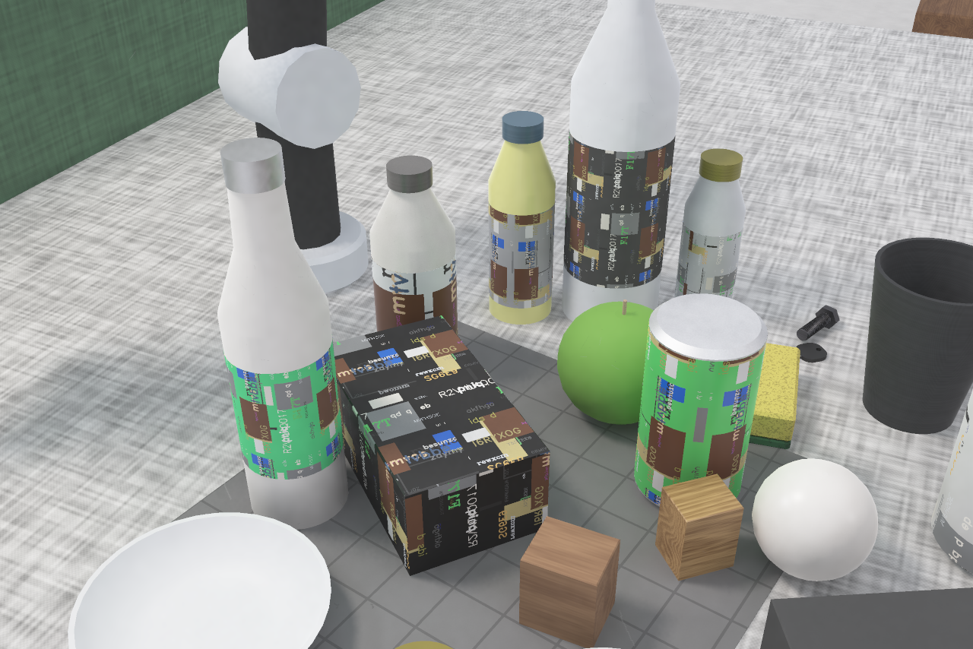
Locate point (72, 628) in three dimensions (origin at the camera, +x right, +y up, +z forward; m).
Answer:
(-0.209, -0.153, 0.516)

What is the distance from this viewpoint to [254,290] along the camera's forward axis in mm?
528

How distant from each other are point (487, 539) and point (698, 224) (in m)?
0.30

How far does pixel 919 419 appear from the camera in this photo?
0.67 meters

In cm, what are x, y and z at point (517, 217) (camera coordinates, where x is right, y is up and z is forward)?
(2.2, 7.8, 74.5)

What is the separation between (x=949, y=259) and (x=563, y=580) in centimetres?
36.1

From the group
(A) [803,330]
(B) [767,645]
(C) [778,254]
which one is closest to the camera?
(B) [767,645]

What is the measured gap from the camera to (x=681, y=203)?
3.181 feet

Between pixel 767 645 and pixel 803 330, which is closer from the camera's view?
pixel 767 645

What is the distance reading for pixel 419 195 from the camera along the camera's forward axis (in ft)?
2.17

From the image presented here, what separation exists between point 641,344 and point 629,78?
18.0 centimetres

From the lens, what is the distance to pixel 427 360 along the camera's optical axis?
64.7cm

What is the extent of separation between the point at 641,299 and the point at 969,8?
173.8cm

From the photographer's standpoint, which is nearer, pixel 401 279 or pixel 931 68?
pixel 401 279

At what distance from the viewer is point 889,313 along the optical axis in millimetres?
645

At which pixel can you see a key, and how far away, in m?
(812, 352), 0.756 m

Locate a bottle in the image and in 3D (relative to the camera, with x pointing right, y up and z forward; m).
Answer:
(413, 249), at (-0.048, 0.049, 0.665)

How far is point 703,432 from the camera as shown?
57.7 cm

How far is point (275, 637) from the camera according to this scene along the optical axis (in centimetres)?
53.7
